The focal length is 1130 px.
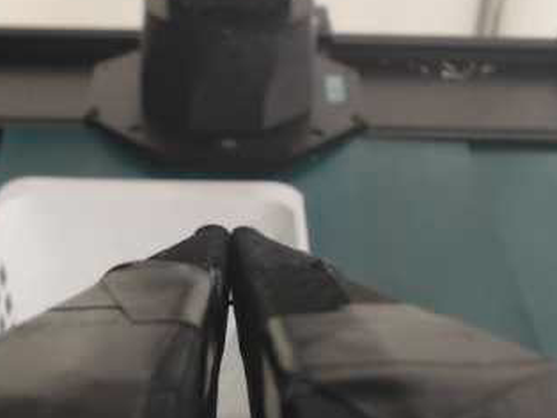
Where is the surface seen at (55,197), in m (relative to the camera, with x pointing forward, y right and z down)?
(0.479, -0.095, -0.005)

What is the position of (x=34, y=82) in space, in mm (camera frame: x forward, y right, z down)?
(768, -167, -87)

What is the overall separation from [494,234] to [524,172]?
9.1 centimetres

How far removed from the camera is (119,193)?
481 millimetres

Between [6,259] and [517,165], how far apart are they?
38.3 centimetres

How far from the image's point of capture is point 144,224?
487 mm

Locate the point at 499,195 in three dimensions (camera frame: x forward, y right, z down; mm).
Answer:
(708, 138, -8)

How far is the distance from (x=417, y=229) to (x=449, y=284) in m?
0.052

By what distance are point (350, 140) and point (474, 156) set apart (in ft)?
0.285

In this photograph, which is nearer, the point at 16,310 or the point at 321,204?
the point at 16,310

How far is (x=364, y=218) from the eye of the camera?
0.662 metres

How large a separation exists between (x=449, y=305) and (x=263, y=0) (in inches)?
7.89

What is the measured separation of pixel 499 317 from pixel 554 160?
19.6 cm

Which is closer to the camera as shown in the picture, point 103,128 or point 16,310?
point 16,310

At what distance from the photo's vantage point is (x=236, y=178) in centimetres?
65.7

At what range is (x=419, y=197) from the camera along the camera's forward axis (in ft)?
2.250

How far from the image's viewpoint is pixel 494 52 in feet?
2.636

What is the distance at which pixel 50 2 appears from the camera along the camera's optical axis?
1.205 meters

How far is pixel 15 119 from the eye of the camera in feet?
2.323

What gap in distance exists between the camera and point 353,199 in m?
0.678
